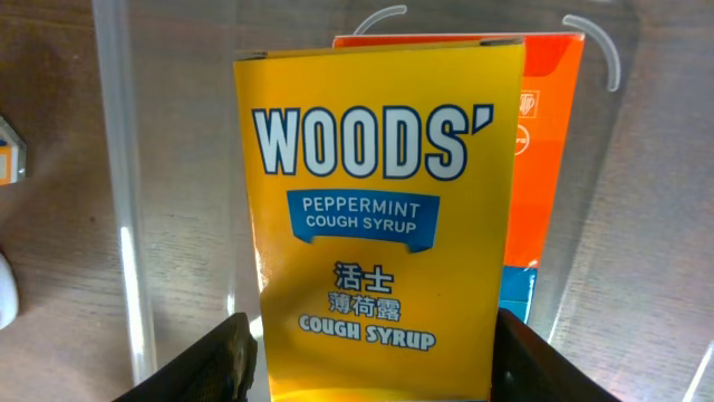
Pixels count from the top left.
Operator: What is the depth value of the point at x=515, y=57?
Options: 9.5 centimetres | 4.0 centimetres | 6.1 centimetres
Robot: 6.1 centimetres
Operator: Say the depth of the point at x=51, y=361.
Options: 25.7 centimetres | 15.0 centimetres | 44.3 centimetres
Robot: 25.7 centimetres
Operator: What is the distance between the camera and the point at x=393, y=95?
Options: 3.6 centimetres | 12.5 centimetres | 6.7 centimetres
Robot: 6.7 centimetres
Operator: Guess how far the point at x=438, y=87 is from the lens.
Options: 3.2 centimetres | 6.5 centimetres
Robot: 6.5 centimetres
